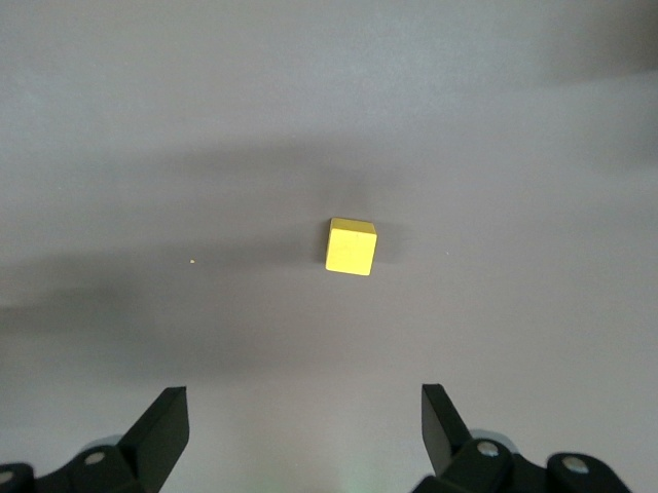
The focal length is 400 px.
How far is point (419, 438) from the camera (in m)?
0.577
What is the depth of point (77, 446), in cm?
58.7
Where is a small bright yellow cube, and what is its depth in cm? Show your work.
Pixel: (350, 248)
Edges: (347, 274), (355, 220)
Size in the image = √((355 - 347)² + (274 - 220)²) = 55 px
True size ≈ 6.2 cm
Distance from the camera = focal length × true size / size in the image = 400 × 6.2 / 55 = 45.1 cm
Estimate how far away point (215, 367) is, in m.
0.539
